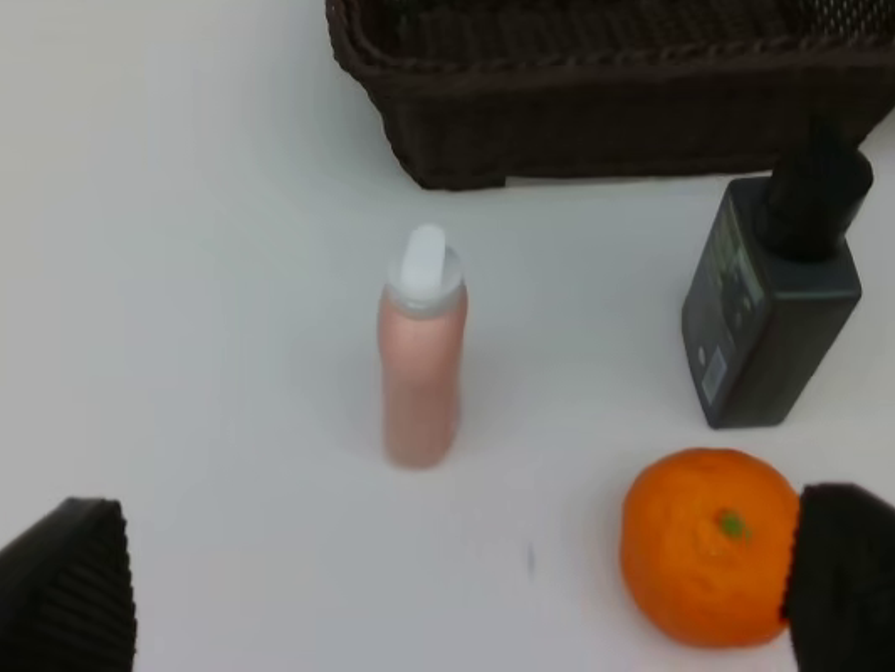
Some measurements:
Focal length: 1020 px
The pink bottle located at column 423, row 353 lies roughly 0.233m from the fingertips.
